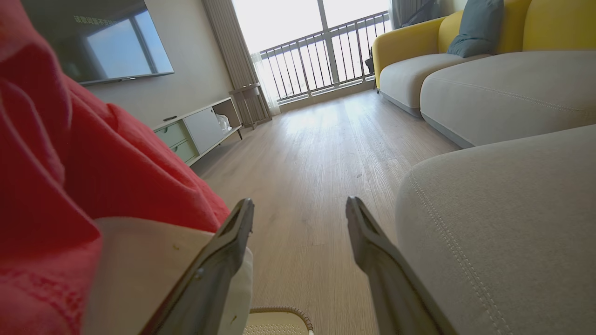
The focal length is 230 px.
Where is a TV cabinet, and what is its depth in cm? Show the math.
Location: (195, 133)
Edge pixels: (191, 112), (210, 150)
Apparent span = √((210 - 191)² + (150 - 112)²) = 42 px
Physical span ≈ 33.8 cm
Depth = focal length × physical span / apparent span = 230 × 33.8 / 42 = 185.1 cm
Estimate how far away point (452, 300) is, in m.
0.285
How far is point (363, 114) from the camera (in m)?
2.186
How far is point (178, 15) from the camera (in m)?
2.537
